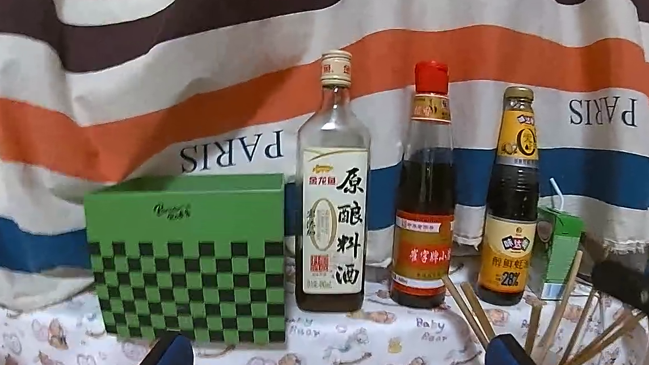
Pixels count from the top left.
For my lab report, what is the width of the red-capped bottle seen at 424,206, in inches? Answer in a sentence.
In reality, the red-capped bottle seen at 424,206 is 2.2 inches wide.
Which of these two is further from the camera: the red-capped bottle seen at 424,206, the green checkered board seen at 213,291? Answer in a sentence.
Given the red-capped bottle seen at 424,206 and the green checkered board seen at 213,291, the farther one from the lens is the red-capped bottle.
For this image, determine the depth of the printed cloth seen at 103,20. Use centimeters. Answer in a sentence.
The estimated depth of the printed cloth seen at 103,20 from the camera is 27.3 centimeters.
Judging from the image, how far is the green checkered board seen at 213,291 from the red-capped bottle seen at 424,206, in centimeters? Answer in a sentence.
Taking depth into account, the green checkered board seen at 213,291 and the red-capped bottle seen at 424,206 are 21.1 centimeters apart.
